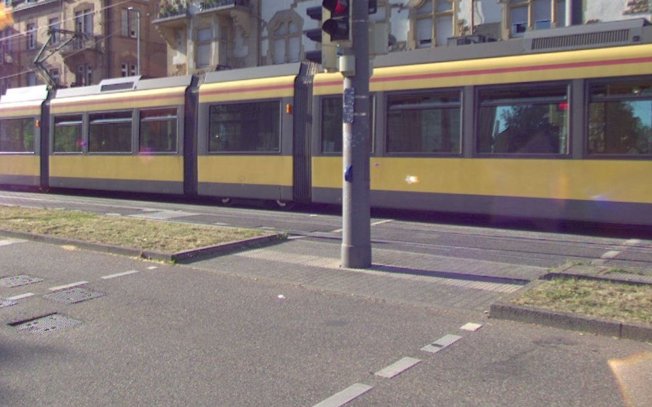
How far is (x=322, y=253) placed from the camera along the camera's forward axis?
905cm

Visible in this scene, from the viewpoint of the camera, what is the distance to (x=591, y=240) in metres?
10.8

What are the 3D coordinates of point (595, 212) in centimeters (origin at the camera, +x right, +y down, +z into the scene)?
(420, 11, 1122)

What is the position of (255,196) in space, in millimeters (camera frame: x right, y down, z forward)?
(-1639, -164, 15021)

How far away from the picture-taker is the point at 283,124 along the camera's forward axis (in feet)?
57.6

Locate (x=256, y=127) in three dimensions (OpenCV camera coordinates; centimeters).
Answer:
(-192, -204, 1792)

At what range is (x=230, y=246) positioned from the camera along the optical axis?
910 centimetres

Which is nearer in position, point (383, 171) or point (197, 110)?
point (383, 171)

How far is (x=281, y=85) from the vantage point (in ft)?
47.5

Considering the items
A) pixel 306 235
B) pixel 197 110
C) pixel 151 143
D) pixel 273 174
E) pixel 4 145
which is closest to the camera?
pixel 306 235

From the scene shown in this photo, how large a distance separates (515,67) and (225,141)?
6.70m

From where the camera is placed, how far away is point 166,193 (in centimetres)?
1662

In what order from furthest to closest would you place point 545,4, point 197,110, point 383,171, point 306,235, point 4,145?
point 545,4, point 4,145, point 197,110, point 383,171, point 306,235

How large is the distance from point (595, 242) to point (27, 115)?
55.6 ft

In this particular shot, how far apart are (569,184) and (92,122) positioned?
12.6 m

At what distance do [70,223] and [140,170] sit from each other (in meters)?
6.44

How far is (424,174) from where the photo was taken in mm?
12765

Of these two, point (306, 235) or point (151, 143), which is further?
point (151, 143)

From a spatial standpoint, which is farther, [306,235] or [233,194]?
[233,194]

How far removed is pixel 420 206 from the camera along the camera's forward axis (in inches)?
505

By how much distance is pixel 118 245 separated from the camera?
8.86 m

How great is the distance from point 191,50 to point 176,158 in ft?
61.7

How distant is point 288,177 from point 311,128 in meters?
1.22
